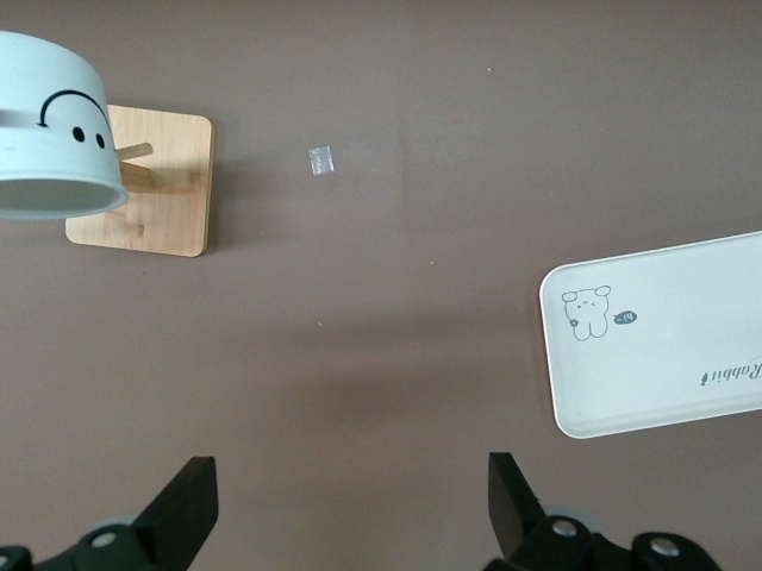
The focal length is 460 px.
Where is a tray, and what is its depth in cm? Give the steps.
Pixel: (655, 332)
Edge pixels: (646, 253), (674, 423)
Size in pixels = sqrt((674 - 646)^2 + (423 - 253)^2) = 172 px
Actual size: about 21.7 cm
Distance = focal length * actual size / size in pixels = 460 * 21.7 / 172 = 58.0 cm
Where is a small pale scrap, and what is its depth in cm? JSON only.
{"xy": [322, 157], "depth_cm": 53.4}
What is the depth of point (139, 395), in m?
0.569
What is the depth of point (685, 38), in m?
0.518
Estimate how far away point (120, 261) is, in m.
0.548
